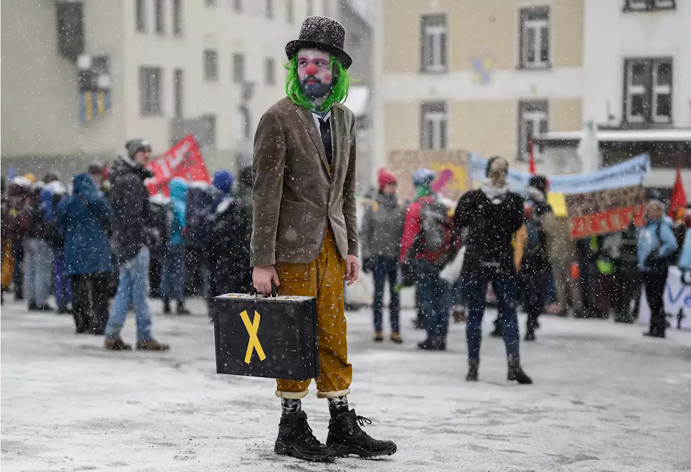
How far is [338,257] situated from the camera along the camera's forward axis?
563 centimetres

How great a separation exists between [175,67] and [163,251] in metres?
30.8

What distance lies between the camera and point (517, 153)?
34.7 m

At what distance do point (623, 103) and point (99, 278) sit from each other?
22.1 meters

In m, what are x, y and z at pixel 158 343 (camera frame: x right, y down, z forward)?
(-1.70, 0.98, 10.91)

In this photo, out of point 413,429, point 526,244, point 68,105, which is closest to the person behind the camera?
point 413,429

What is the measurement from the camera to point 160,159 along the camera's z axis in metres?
17.3

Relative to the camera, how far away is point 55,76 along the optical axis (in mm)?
42000

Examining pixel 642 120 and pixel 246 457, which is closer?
pixel 246 457

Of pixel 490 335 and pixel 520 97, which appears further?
pixel 520 97

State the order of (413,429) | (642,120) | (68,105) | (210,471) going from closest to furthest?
1. (210,471)
2. (413,429)
3. (642,120)
4. (68,105)

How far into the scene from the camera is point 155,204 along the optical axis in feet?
48.6

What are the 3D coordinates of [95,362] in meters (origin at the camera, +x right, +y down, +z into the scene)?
(-2.04, 1.03, 9.81)

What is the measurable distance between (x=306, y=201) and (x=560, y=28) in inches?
1169

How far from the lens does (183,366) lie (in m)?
9.79

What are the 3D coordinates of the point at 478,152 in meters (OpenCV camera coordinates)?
(3.93, -2.47, 35.56)

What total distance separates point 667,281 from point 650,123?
54.8 feet

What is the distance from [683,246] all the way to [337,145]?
30.8ft

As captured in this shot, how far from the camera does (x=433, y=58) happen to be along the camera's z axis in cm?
3594

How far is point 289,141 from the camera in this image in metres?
5.45

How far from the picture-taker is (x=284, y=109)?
5.46 metres

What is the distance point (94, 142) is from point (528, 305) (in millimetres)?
31491

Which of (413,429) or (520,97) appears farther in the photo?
(520,97)
